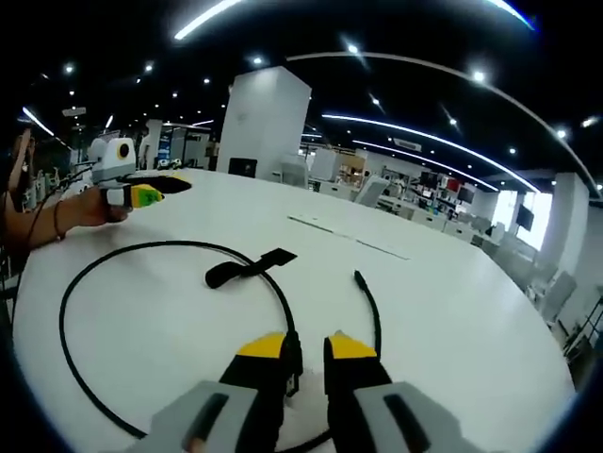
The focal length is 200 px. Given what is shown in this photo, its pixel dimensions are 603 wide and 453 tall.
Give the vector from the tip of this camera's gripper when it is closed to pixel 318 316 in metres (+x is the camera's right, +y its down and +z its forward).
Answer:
(0.003, 0.014, 0.047)

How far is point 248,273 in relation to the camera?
0.217 metres

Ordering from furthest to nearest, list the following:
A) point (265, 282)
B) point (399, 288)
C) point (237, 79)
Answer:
point (237, 79), point (399, 288), point (265, 282)

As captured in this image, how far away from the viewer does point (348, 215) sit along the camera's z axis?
0.631 meters

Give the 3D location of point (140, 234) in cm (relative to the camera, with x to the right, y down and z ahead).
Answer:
(-26.1, -1.1, 24.0)

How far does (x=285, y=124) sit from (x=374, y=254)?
3.123m

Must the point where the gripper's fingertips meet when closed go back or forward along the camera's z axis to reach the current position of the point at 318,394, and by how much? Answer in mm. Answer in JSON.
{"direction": "back", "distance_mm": 29}

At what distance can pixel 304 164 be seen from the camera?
241.9 centimetres

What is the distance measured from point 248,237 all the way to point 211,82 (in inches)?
181.16

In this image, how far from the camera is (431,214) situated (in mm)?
1813

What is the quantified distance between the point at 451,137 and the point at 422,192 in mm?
1722

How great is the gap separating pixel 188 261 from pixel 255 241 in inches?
4.69

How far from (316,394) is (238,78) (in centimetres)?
397.4

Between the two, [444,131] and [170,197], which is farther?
[444,131]

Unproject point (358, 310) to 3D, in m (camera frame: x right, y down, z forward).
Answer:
(0.057, 0.071, 0.193)

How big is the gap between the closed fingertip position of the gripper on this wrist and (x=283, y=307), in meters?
0.060

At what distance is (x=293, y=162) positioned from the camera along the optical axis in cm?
247.9

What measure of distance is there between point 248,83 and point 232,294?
360.3 cm

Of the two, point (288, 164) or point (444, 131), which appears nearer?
point (288, 164)

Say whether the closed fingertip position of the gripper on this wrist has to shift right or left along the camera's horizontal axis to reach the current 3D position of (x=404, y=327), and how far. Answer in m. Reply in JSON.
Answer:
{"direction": "right", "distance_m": 0.093}

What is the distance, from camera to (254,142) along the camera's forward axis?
261.3 cm

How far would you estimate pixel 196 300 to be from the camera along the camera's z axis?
0.517 ft

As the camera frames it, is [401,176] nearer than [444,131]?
No

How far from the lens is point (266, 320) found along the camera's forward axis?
0.158 metres

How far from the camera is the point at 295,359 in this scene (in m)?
0.119

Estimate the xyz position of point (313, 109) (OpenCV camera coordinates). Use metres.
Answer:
(0.244, -3.335, 4.249)

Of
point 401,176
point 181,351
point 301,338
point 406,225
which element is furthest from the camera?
point 401,176
